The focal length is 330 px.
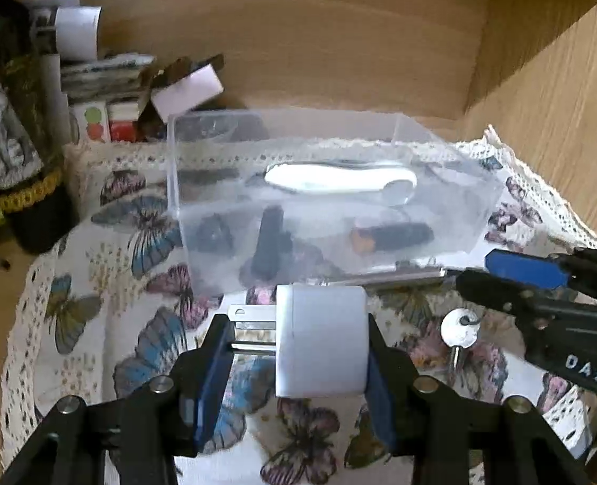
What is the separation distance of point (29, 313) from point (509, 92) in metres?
0.641

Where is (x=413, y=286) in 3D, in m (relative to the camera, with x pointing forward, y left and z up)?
(0.237, -0.088, -0.034)

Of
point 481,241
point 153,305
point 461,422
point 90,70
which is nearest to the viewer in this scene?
point 461,422

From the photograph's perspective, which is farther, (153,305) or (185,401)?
(153,305)

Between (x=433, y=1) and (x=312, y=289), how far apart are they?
0.496 m

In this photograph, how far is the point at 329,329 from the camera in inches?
3.71

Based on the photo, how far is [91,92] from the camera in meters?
0.220

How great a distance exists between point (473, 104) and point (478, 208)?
1.144ft

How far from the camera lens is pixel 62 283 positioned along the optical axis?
0.635 ft

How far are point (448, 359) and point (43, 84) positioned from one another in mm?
368

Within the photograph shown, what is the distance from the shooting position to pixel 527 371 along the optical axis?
0.590 ft

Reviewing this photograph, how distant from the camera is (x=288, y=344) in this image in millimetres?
92

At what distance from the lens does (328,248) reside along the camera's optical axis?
214 millimetres

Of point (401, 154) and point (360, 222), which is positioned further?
point (401, 154)

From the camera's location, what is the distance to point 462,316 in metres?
0.179

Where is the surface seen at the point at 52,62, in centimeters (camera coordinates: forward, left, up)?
(17.5, 19.8, 14.5)

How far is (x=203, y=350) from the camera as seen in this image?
0.095 meters
